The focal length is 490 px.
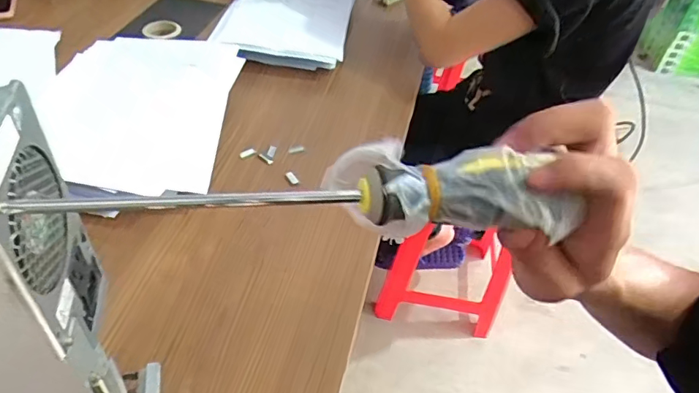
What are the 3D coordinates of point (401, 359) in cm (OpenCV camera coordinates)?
(12.9, 40.5, 123.0)

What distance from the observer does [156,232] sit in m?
0.565

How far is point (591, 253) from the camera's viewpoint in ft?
0.831

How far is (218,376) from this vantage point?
1.511 ft

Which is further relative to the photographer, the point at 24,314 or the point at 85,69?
the point at 85,69

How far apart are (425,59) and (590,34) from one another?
11.64 inches

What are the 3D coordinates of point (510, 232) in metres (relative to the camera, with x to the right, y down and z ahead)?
(0.076, 0.017, 0.238)

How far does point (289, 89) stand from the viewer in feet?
2.565

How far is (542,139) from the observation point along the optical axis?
9.23 inches

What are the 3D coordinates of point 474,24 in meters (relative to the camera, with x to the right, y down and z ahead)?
(0.192, -0.266, 0.772)

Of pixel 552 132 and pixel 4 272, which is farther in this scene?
pixel 552 132

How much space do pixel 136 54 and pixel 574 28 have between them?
2.355ft

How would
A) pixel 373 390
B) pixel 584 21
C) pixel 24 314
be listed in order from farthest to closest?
pixel 373 390, pixel 584 21, pixel 24 314

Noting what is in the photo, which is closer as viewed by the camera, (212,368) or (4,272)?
(4,272)

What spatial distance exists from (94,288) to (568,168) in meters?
0.290

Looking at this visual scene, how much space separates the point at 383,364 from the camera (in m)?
1.203

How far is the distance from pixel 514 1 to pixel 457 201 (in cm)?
60.5

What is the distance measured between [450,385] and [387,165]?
113.1 centimetres

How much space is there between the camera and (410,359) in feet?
4.050

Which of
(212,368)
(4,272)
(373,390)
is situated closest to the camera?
(4,272)

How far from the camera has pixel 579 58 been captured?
0.931m

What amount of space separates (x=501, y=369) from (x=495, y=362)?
0.071 ft

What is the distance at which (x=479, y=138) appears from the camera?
1.070m
